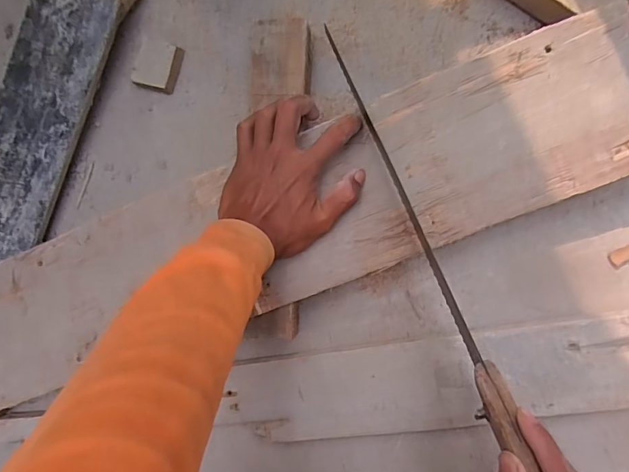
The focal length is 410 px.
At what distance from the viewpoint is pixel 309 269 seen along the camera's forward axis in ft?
1.268

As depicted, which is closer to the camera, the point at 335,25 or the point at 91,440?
the point at 91,440

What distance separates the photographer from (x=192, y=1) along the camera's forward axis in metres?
0.461

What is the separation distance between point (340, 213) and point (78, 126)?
0.304m

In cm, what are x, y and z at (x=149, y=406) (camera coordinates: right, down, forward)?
(-6.9, 7.1, 17.2)

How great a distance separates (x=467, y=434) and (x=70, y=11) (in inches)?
23.07

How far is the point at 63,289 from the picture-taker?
0.420m

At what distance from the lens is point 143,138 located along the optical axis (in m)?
0.463

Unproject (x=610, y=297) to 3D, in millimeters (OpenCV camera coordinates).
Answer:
(280, 59, 392)

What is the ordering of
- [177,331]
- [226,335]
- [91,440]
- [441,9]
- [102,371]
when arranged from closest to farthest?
[91,440], [102,371], [177,331], [226,335], [441,9]

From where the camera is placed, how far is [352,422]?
1.318ft

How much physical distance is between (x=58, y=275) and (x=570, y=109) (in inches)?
19.99

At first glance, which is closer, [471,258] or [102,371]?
[102,371]

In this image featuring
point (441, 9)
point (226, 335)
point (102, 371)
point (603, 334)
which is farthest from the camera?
point (441, 9)

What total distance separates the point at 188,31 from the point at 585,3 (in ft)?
1.285

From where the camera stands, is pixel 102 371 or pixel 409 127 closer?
pixel 102 371

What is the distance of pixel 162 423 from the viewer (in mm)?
173

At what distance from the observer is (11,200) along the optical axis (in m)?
0.455

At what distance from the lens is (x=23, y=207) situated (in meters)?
0.454

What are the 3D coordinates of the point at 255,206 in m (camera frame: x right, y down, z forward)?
(-0.050, -0.025, 0.353)

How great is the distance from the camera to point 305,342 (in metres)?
0.427

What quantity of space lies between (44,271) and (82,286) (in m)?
0.044

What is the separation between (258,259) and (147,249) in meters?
0.155
